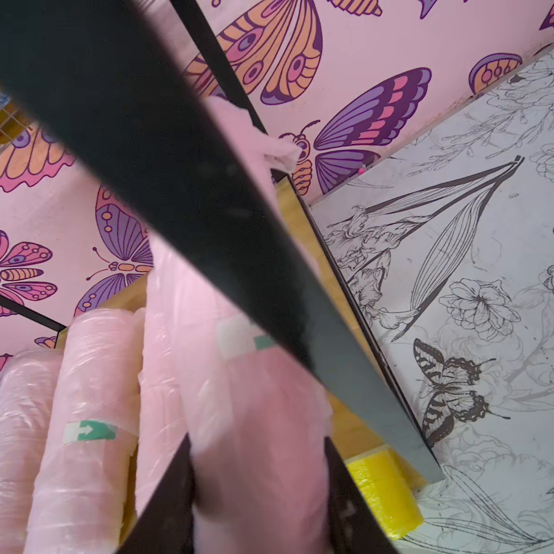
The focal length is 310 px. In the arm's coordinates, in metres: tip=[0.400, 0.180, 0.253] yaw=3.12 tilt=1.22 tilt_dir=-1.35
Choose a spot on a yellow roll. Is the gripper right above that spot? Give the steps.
Yellow roll: pixel (375, 470)
Spot straight below the gripper: (257, 449)
Gap right in the picture: about -0.014 m (measured in the arm's xy plane; from this camera angle, the point appears right of the landing spot)
Gap up in the picture: about 0.021 m (measured in the arm's xy plane; from this camera angle, the point appears below the landing spot)
Picture right, in the arm's axes = (cos(yaw), sin(yaw)) = (cos(3.12), sin(3.12)) = (-1.000, 0.022)
Picture up, in the arm's axes = (-sin(yaw), cos(yaw)) = (-0.022, -1.000)
Move = gap right * picture right + gap up * picture up = -0.014 * (-1.000, 0.022) + 0.021 * (-0.022, -1.000) = (0.014, -0.021) m
Goal = tip + move = (0.400, 0.180) + (0.014, -0.021) = (0.414, 0.159) m
Distance to move = sqrt(0.014^2 + (-0.021)^2) = 0.025 m
Lined up (within 0.02 m)? 0.025 >= 0.02, so no
